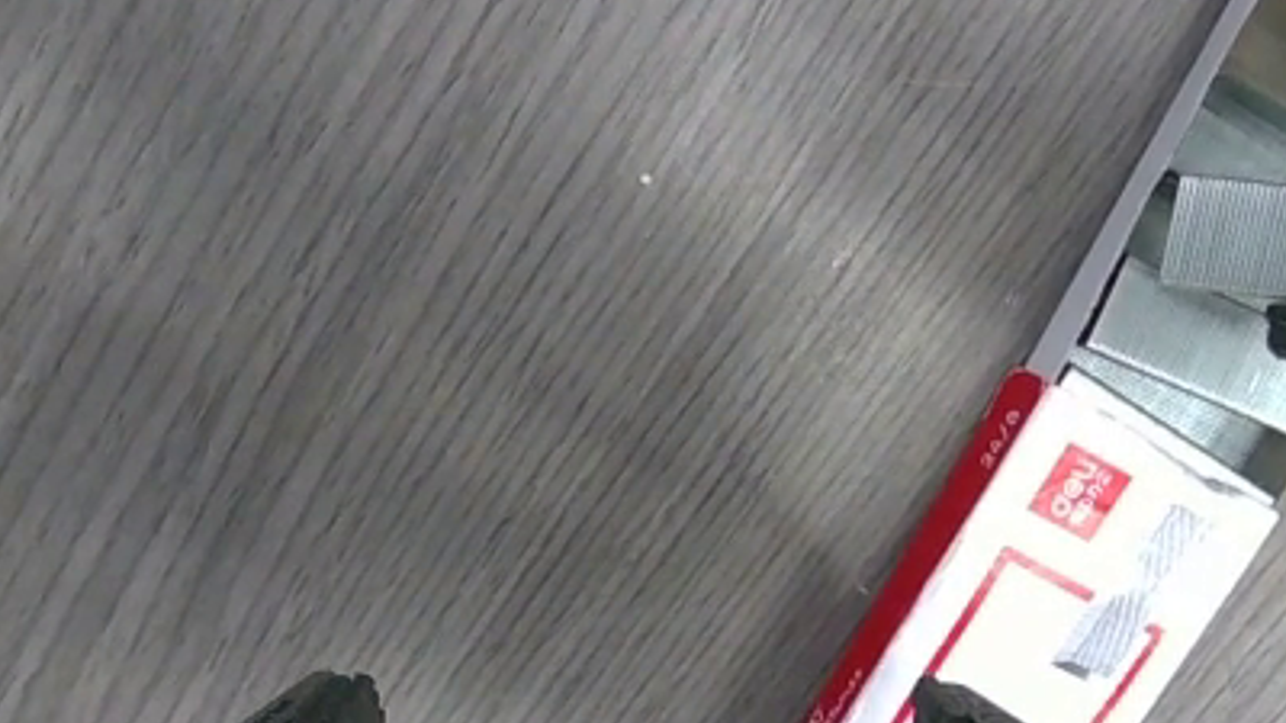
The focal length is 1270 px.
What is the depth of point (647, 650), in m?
0.172
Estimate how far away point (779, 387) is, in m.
0.162
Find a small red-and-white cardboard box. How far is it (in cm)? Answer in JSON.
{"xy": [1085, 544], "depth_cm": 16.1}
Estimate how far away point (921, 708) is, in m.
0.144
